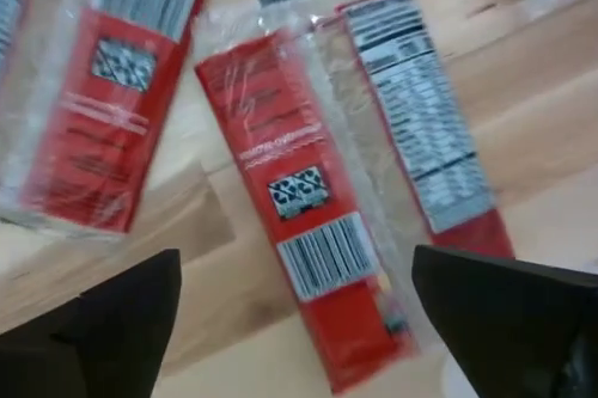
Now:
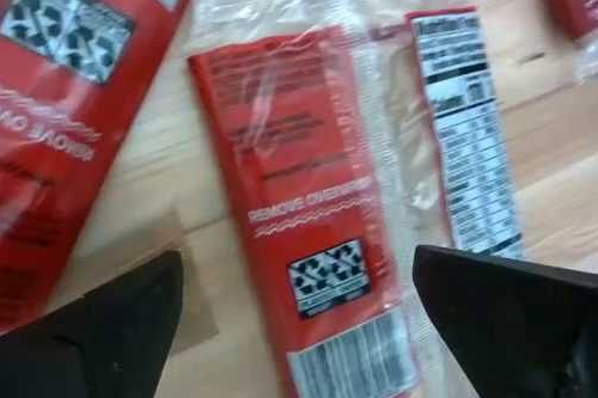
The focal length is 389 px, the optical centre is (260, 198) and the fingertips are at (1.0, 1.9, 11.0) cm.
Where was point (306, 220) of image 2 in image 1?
[276, 155]
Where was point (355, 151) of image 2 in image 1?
[306, 106]
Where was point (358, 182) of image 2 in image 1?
[311, 127]
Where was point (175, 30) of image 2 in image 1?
[185, 53]
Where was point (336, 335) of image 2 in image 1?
[308, 231]
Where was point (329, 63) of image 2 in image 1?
[280, 53]
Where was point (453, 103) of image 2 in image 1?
[387, 61]
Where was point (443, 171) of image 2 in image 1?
[384, 112]
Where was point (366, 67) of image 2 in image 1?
[309, 49]
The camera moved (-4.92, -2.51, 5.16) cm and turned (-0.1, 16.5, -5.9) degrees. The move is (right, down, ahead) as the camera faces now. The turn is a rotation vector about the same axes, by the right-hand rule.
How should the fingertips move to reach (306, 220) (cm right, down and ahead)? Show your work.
Match in image 1: (276, 155)
Lens distortion: small
Corrected for the turn = (276, 155) rotated by (0.1, -16.5, 5.9) degrees = (167, 149)
Parallax in x = 167 − 306 = -139 px
Pixels from centre = 167 − 260 = -93 px
Depth = (focal length × move right − pixels from centre × move ahead) / parallax = (389 × (-4.92) − (-93) × 5.16) / (-139) = (-1913.88 − (-479.88)) / (-139) = -1434 / (-139) = 10.3 cm
Right of the camera = (x − centre x) × depth / focal length = (306 − 260) × 10.3 / 389 = 1.2 cm
Down from the camera = (y − centre y) × depth / focal length = (220 − 198) × 10.3 / 389 = 0.6 cm
Offset = (right, down, depth) − fingertips = (1.2, 0.6, 10.3) − (1.0, 1.9, 11.0) = (0.2, -1.3, -0.7) cm
Would closing now pinch that exact spot? maybe
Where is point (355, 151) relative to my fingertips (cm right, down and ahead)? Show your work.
Match in image 1: (306, 106)
Lens distortion: small
Corrected for the turn = (306, 106) rotated by (0.1, -16.5, 5.9) degrees = (203, 104)
Parallax in x = 203 − 355 = -152 px
Pixels from centre = 203 − 260 = -57 px
Depth = (focal length × move right − pixels from centre × move ahead) / parallax = (389 × (-4.92) − (-57) × 5.16) / (-152) = (-1913.88 − (-294.12)) / (-152) = -1619.76 / (-152) = 10.7 cm
Right of the camera = (x − centre x) × depth / focal length = (355 − 260) × 10.7 / 389 = 2.6 cm
Down from the camera = (y − centre y) × depth / focal length = (151 − 198) × 10.7 / 389 = -1.3 cm
Offset = (right, down, depth) − fingertips = (2.6, -1.3, 10.7) − (1.0, 1.9, 11.0) = (1.6, -3.2, -0.3) cm
Would closing now pinch that exact spot? no
